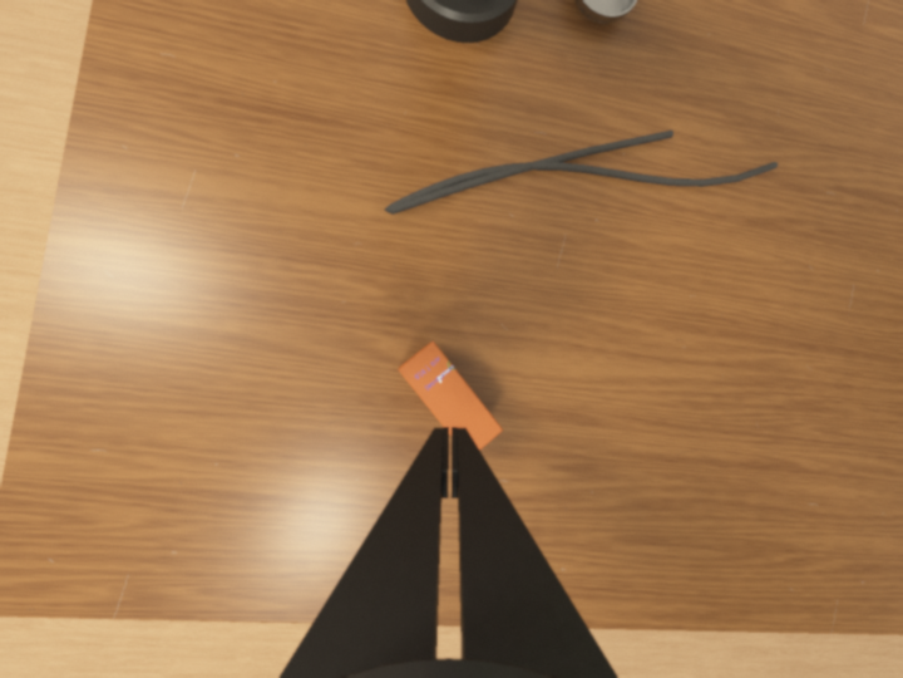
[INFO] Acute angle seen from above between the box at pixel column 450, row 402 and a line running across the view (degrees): 52 degrees
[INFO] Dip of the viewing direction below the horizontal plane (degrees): 82 degrees
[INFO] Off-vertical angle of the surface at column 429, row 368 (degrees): 90 degrees
